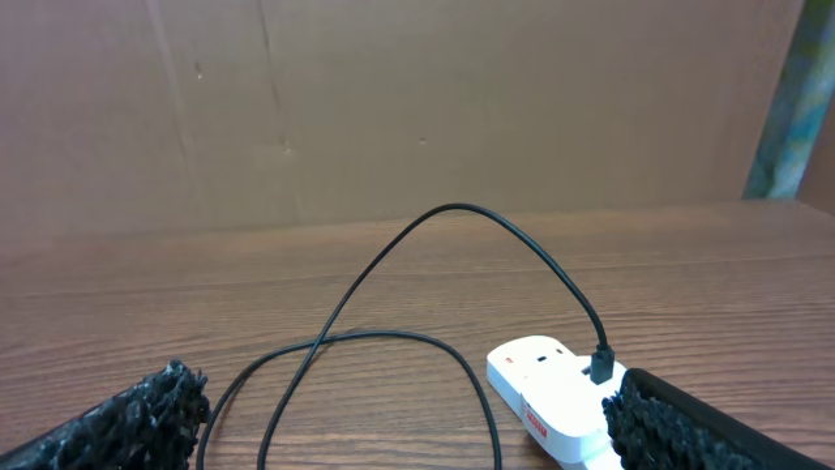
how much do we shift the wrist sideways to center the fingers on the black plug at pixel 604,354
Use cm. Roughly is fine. Just about 11 cm to the right.
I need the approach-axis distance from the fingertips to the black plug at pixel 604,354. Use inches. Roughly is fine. That'd be 5 in.
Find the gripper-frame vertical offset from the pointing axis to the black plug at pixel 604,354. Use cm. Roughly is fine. Go 10 cm down.
